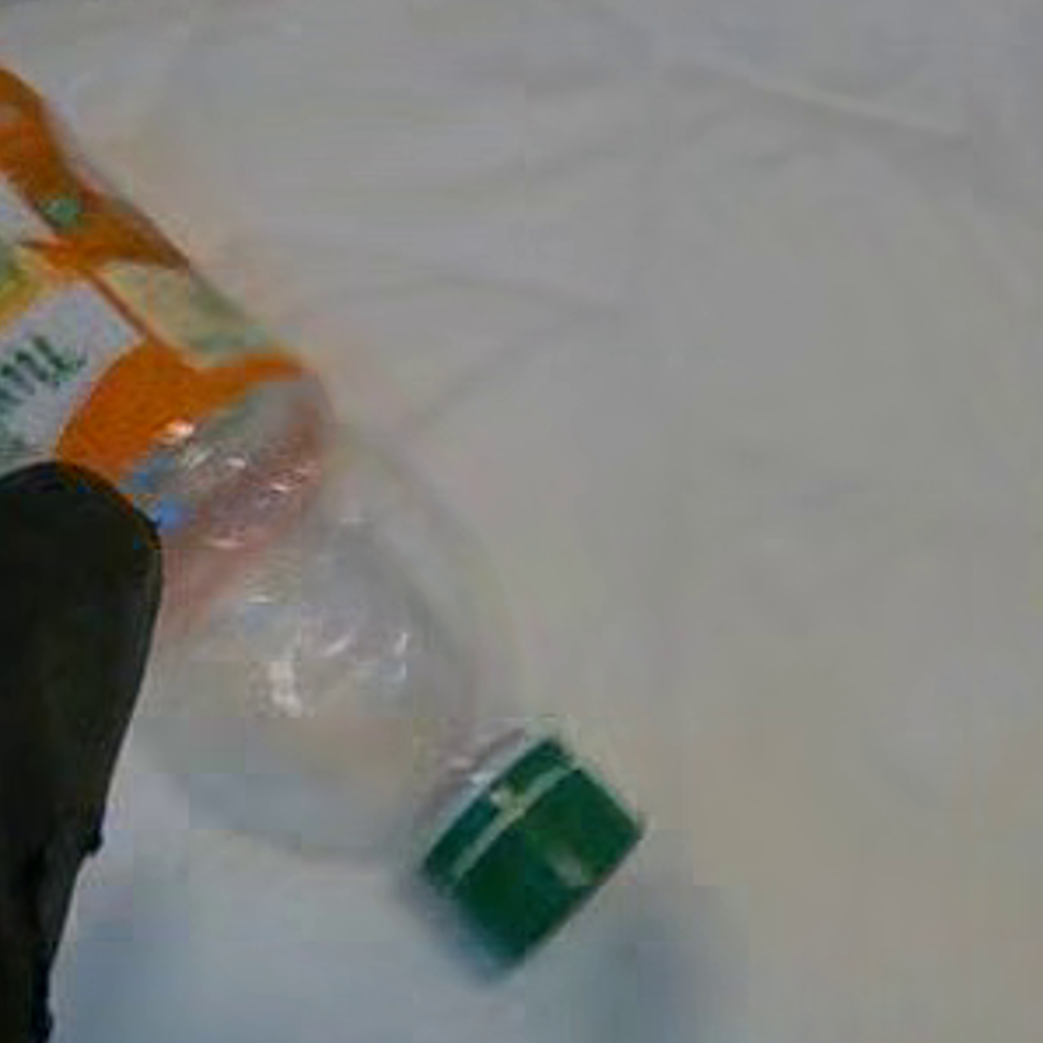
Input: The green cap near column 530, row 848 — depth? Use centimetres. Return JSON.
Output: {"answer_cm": 22.6}
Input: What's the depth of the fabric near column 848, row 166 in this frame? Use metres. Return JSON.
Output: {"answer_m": 0.371}
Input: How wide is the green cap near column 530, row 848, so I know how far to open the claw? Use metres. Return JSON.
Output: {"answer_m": 0.030}
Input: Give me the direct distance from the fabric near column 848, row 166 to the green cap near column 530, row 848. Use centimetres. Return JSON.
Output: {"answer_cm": 21.4}
